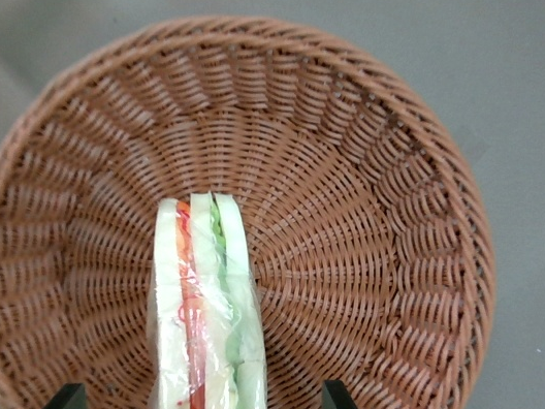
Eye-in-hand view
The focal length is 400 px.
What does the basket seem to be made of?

Brown wicker or woven plastic

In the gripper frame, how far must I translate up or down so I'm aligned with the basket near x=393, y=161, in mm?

86 mm up

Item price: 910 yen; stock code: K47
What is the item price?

The item price is 910 yen.

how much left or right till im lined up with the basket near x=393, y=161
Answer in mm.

107 mm right

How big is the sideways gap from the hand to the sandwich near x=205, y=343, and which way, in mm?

1 mm right

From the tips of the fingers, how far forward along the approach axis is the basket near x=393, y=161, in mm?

83 mm

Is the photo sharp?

It is slightly soft, but the main objects are clear.

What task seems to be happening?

Picking or placing a sandwich

